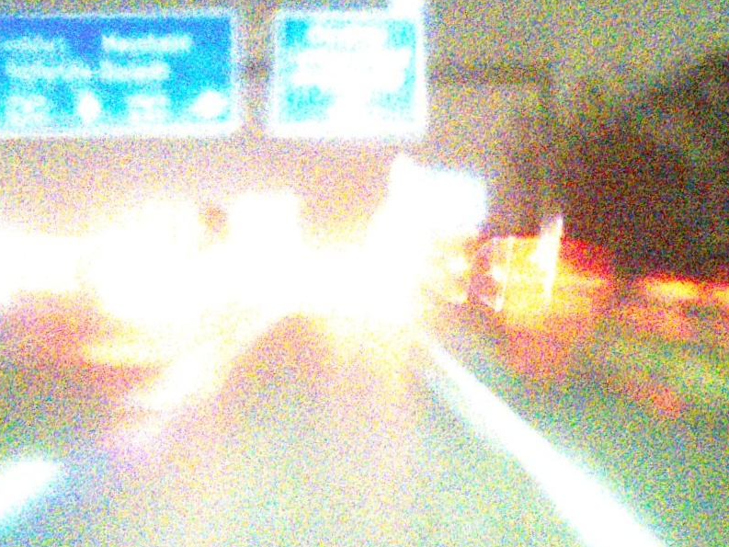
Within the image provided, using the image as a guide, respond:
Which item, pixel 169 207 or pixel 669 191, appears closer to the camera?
pixel 669 191

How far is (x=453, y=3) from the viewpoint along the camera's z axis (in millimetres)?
45954

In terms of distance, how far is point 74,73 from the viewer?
4592 centimetres

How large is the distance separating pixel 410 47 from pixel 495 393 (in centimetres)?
2998

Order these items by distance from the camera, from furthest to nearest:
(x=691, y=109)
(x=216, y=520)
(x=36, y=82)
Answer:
(x=36, y=82) → (x=691, y=109) → (x=216, y=520)

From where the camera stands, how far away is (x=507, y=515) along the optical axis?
9113 millimetres

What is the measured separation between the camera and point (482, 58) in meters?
46.0

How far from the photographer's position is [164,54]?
1810 inches

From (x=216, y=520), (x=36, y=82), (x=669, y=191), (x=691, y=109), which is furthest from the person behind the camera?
(x=36, y=82)

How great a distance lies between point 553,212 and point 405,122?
17.6 feet

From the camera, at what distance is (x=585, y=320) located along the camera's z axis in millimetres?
29691

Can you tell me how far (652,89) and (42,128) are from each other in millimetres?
18836

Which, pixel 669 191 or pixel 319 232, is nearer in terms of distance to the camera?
pixel 669 191

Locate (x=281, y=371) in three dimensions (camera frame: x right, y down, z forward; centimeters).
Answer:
(-257, 292, 4626)

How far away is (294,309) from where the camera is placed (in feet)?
152

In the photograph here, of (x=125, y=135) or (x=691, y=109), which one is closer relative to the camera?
(x=691, y=109)

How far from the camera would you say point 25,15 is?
45945mm

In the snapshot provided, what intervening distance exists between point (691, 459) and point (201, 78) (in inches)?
1413

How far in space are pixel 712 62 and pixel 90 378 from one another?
825 inches

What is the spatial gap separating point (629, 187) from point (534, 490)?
32873 millimetres

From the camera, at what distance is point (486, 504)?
938cm

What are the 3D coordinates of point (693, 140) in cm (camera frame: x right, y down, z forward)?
(852, -330, 3829)

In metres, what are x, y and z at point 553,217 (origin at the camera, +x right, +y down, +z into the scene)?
(5.94, -1.68, 46.43)
